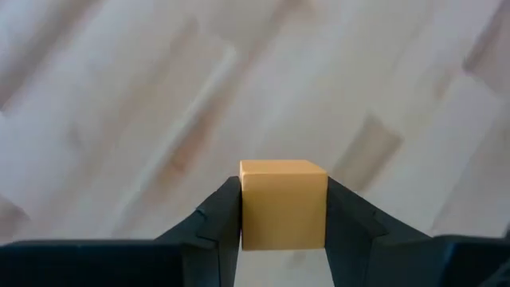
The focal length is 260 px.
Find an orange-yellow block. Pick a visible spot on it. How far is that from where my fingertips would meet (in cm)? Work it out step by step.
Where the fingertips would meet: pixel (280, 191), depth: about 11.0 cm
Orange-yellow block: pixel (284, 184), depth: about 8.7 cm
Forward = object depth - fingertip depth = 8.7 - 11.0 = -2.3 cm
Right of the fingertips: about -0.1 cm
Down from the fingertips: about -0.6 cm
Total distance = sqrt(forward^2 + right^2 + down^2) = sqrt((-2.3)^2 + (-0.1)^2 + (-0.6)^2) = 2.4 cm
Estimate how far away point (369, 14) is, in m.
0.175
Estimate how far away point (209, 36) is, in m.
0.162
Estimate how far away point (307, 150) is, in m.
0.167
